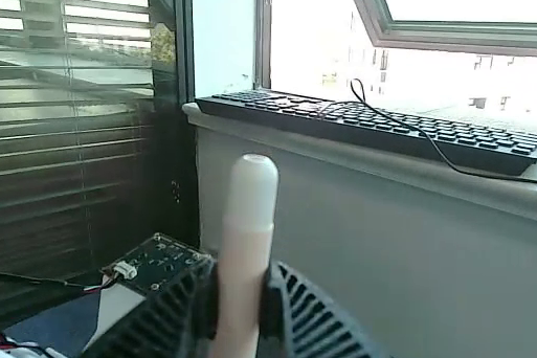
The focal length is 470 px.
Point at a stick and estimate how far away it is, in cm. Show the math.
Position in the image: (247, 216)
Endpoints: (219, 292), (261, 297)
Apparent span = sqrt((261 - 219)^2 + (297 - 292)^2) = 42 px
Actual span: about 1.1 cm
Depth = focal length * actual span / apparent span = 470 * 1.1 / 42 = 12.3 cm
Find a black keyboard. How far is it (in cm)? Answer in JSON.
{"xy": [381, 125], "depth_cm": 51.3}
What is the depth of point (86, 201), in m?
0.736
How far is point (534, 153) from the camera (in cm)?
42.1
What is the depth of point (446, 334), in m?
0.542
